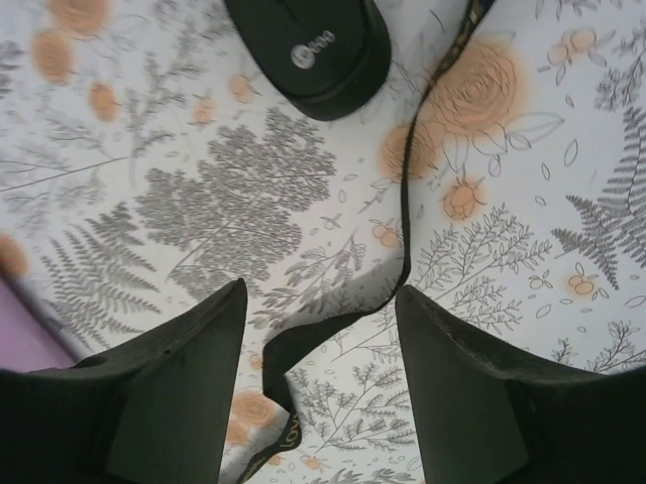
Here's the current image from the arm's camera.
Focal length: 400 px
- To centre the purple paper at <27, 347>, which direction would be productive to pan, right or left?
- Left
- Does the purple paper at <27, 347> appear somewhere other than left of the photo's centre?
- No
